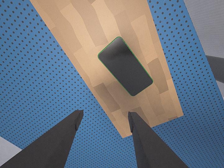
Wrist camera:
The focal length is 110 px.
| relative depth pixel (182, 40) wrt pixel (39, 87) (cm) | -4.6 |
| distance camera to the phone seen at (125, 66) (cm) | 26.9 |
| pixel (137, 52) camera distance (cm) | 26.4 |
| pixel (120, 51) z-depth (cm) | 25.5 |
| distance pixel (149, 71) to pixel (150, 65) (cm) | 1.6 |
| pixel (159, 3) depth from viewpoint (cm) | 22.6 |
